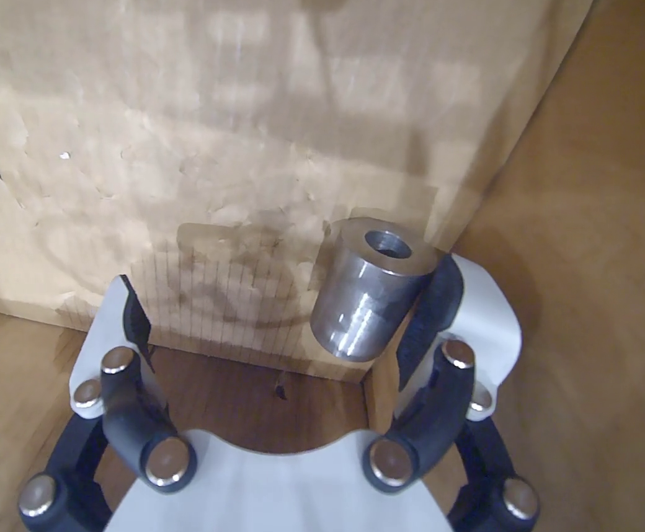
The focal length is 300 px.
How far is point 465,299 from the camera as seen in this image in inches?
3.47

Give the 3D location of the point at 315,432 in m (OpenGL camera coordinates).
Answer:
(-0.005, -0.102, -0.189)

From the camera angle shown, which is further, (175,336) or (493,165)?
(175,336)

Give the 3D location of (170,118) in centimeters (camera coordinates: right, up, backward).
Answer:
(-5.9, 5.7, -10.7)

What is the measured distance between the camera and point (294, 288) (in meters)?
0.163

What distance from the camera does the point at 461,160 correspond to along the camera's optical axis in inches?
4.85

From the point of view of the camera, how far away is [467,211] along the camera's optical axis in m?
0.138

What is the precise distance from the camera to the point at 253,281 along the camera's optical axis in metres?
0.159

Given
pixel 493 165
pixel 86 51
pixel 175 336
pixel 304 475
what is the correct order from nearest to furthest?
pixel 304 475 < pixel 86 51 < pixel 493 165 < pixel 175 336

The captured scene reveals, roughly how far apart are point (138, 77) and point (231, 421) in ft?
0.589

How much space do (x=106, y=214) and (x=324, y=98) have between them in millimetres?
113

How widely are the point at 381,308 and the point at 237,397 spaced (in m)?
0.120

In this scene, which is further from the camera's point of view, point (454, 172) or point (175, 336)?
point (175, 336)

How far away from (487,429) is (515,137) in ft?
0.343

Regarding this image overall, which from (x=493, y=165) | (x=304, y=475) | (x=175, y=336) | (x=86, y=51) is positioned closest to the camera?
(x=304, y=475)

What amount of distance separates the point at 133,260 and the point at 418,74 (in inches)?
6.15

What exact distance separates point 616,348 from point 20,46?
0.209 m

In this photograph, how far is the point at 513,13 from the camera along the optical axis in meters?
0.093

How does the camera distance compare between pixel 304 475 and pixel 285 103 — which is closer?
pixel 304 475

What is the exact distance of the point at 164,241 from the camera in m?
0.142

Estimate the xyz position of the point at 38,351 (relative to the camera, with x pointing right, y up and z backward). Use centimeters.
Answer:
(-17.1, -5.3, -16.6)

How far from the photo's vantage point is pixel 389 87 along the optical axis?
4.16 inches

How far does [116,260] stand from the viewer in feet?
0.488
